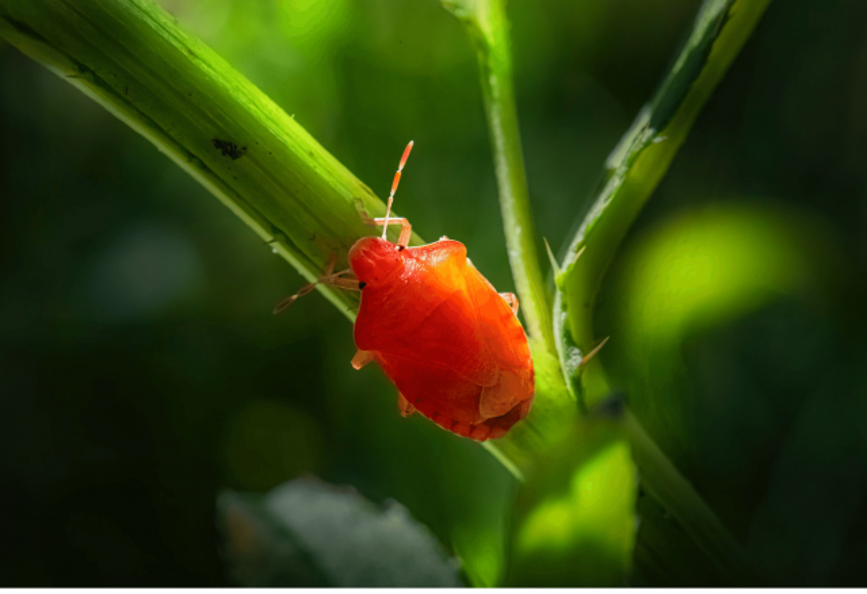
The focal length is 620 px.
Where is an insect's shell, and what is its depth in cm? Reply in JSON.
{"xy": [442, 337], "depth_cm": 2.8}
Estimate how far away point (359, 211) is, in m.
0.025
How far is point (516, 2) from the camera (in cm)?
3.4
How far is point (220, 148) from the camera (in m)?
0.023
